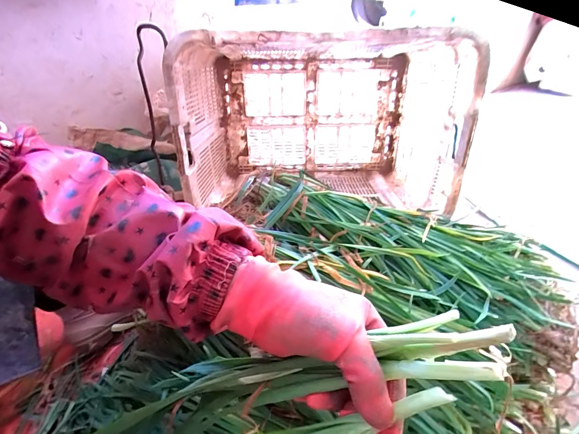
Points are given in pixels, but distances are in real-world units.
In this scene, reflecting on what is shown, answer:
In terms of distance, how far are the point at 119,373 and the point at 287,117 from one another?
2.571 ft

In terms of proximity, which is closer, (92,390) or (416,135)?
(92,390)

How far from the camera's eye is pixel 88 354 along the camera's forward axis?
0.57 m

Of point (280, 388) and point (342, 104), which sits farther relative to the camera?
point (342, 104)

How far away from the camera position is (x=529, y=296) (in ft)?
1.49

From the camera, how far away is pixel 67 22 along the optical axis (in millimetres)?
717

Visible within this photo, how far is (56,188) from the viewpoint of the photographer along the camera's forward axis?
228mm

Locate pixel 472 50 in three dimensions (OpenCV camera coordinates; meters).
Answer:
(0.383, -0.348, 0.668)

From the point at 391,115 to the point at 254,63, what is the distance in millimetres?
450

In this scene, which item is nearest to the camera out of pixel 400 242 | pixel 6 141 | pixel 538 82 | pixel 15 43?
pixel 6 141

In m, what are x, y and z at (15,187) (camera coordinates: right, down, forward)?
(-0.182, -0.019, 0.212)

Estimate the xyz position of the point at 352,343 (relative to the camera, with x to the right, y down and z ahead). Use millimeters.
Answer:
(39, 79, 199)

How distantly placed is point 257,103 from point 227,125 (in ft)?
0.39

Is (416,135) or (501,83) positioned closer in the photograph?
(416,135)

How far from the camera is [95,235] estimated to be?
0.23m

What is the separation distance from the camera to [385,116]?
1.00 m

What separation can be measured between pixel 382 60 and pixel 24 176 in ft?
3.10

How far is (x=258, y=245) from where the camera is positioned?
270mm

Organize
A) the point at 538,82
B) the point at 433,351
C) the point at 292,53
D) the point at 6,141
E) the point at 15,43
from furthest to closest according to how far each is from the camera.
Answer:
1. the point at 538,82
2. the point at 292,53
3. the point at 15,43
4. the point at 6,141
5. the point at 433,351

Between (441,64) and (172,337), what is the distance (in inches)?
32.52

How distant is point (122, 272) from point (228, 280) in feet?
0.27

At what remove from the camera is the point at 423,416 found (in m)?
0.39

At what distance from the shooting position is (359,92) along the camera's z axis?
37.67 inches
